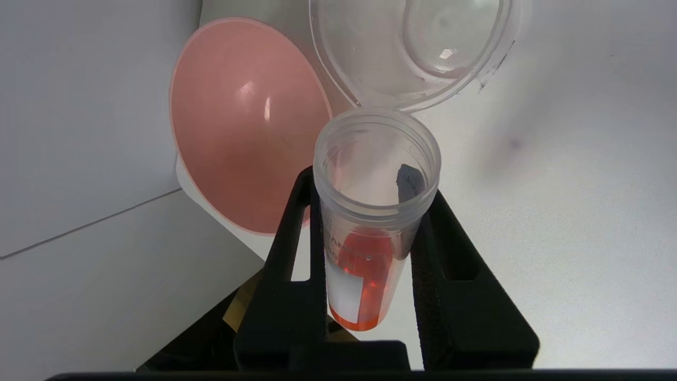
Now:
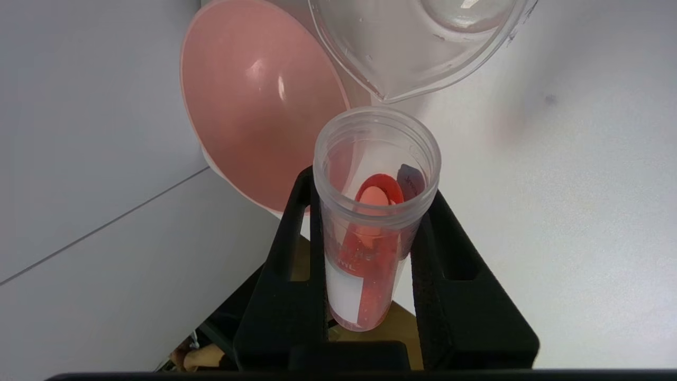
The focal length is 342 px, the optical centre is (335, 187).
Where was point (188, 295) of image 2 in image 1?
[136, 325]
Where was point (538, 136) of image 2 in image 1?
[503, 176]
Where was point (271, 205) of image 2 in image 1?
[247, 226]
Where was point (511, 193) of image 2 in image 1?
[478, 229]
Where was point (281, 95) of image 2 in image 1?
[266, 120]
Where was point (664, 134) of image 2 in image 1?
[609, 181]
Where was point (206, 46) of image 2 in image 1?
[200, 64]
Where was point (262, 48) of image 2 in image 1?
[254, 74]
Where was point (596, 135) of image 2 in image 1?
[553, 178]
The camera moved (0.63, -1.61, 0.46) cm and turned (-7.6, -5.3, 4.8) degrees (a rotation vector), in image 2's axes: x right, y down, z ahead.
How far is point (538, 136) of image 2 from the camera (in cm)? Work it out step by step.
Match in image 1: (503, 176)
Lens distortion: small
With the camera's turn undone = (503, 176) rotated by (7.6, 5.3, -4.8) degrees = (544, 112)
Disparity in y = 112 − 136 = -24 px
Pixels from centre = 112 − 187 = -75 px
Depth = (focal length × move down − pixels from centre × move ahead) ÷ disparity = (342 × (-1.61) − (-75) × 0.46) ÷ (-24) = (-550.62 − (-34.5)) ÷ (-24) = -516.12 ÷ (-24) = 21.5 cm
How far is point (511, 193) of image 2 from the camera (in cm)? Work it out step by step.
Match in image 1: (478, 229)
Lens distortion: small
With the camera's turn undone = (478, 229) rotated by (7.6, 5.3, -4.8) degrees = (517, 170)
Disparity in y = 170 − 193 = -23 px
Pixels from centre = 170 − 187 = -17 px
Depth = (focal length × move down − pixels from centre × move ahead) ÷ disparity = (342 × (-1.61) − (-17) × 0.46) ÷ (-23) = (-550.62 − (-7.82)) ÷ (-23) = -542.8 ÷ (-23) = 23.6 cm
